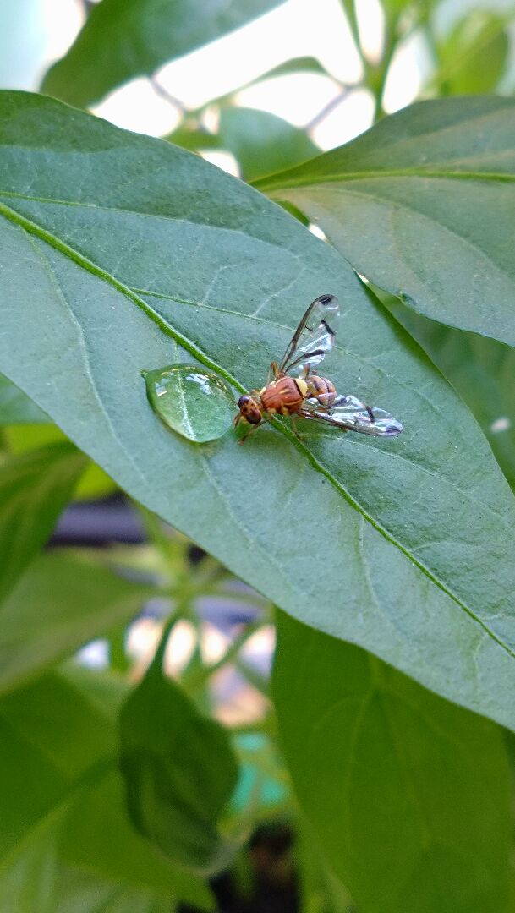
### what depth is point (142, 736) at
0.124 m

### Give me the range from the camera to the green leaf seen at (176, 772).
0.126 m

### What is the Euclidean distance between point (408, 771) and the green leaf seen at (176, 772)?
0.028 m

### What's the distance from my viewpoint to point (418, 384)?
0.090 m

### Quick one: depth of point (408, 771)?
0.115 m

